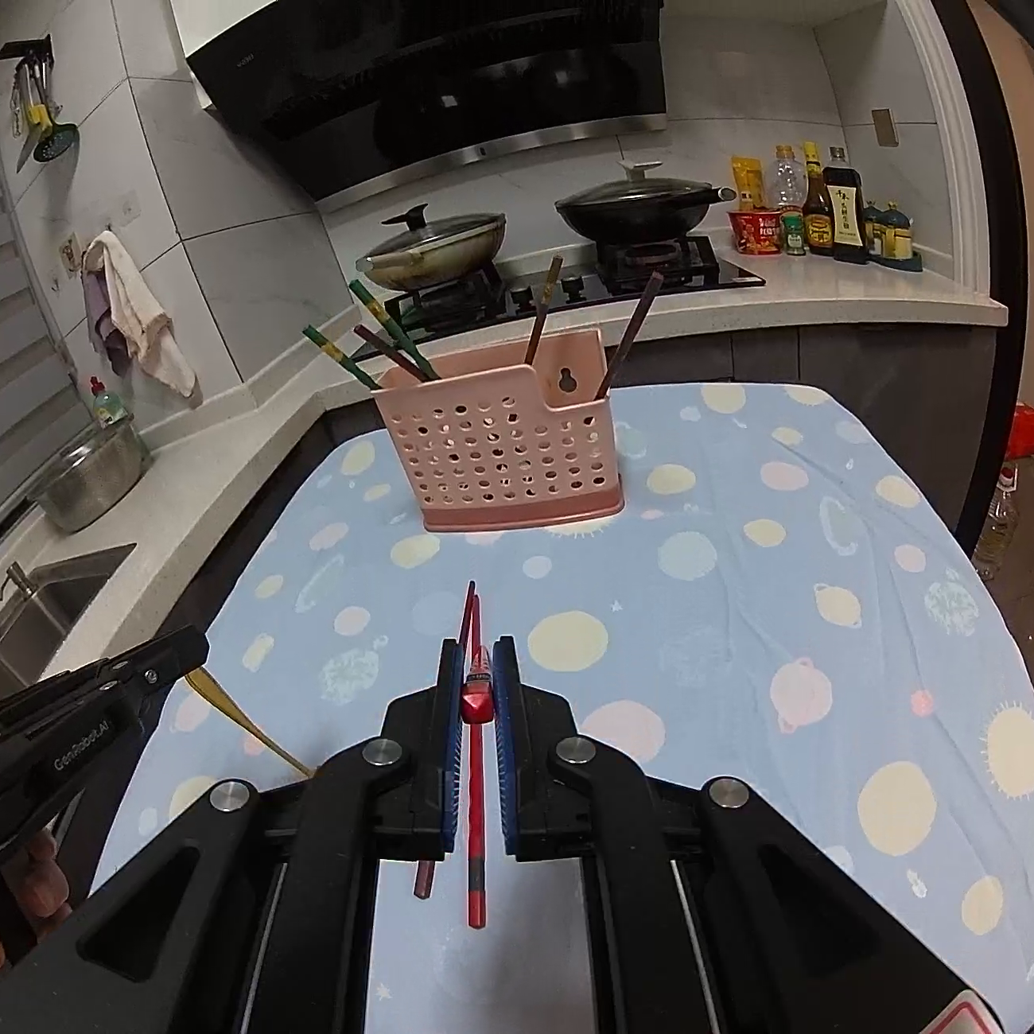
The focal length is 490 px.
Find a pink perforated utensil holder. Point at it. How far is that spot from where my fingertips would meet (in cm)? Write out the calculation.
Where the fingertips would meet: pixel (483, 671), depth ≈ 12.9 cm
Pink perforated utensil holder: pixel (505, 443), depth ≈ 38.1 cm
Ahead = object depth − fingertip depth = 38.1 − 12.9 = 25.2 cm
Right of the fingertips ≈ 1.9 cm
Down from the fingertips ≈ -10.8 cm
Total distance = √(ahead² + right² + down²) = √(25.2² + 1.9² + (-10.8)²) = 27.5 cm
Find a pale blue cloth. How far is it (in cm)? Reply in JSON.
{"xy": [787, 626], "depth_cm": 26.8}
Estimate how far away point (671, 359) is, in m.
0.674
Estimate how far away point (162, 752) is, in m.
0.320
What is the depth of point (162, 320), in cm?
69.5
